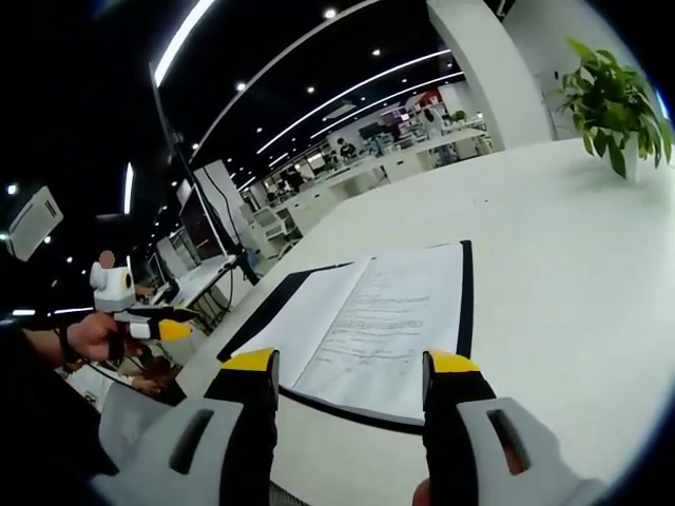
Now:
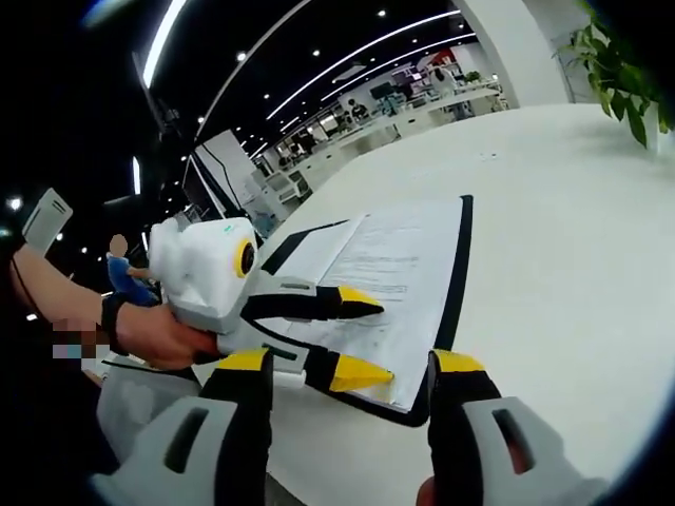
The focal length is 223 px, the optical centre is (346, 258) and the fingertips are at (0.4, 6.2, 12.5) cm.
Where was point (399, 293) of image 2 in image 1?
[414, 328]
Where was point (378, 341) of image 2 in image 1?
[403, 371]
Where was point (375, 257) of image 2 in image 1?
[388, 299]
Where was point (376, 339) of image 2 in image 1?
[402, 369]
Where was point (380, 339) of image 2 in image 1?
[405, 370]
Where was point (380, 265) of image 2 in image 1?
[393, 305]
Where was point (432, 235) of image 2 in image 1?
[439, 277]
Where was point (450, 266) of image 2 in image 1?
[458, 303]
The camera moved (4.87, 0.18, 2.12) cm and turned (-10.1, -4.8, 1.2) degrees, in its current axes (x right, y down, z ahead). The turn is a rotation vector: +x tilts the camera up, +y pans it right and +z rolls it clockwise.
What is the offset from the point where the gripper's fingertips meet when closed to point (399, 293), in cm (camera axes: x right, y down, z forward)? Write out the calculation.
Same point in image 1: (414, 328)
Lens distortion: too large to triangulate
Depth ≈ 22.5 cm
Right of the camera ≈ 5.5 cm
Down from the camera ≈ 3.7 cm
From the fingertips = (right, down, depth) - fingertips = (5.5, 3.7, 22.5) - (0.4, 6.2, 12.5) = (5.1, -2.5, 10.0) cm
Between the fingers? no
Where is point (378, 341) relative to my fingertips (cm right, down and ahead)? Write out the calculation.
Same point in image 1: (403, 371)
Lens distortion: too large to triangulate
Depth ≈ 19.1 cm
Right of the camera ≈ 2.9 cm
Down from the camera ≈ 7.5 cm
From the fingertips = (right, down, depth) - fingertips = (2.9, 7.5, 19.1) - (0.4, 6.2, 12.5) = (2.5, 1.3, 6.6) cm
Between the fingers? no
